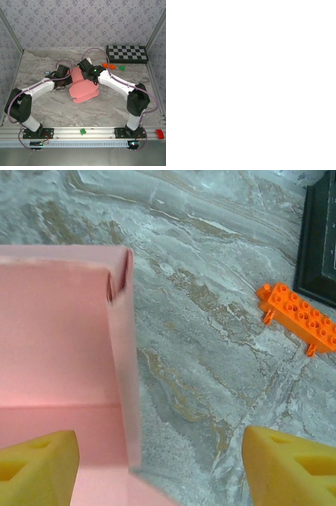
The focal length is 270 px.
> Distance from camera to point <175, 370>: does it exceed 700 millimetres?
no
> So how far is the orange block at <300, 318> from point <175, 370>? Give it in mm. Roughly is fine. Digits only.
152
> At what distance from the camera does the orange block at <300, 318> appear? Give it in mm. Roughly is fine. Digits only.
307
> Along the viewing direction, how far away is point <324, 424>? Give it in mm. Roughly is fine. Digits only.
306
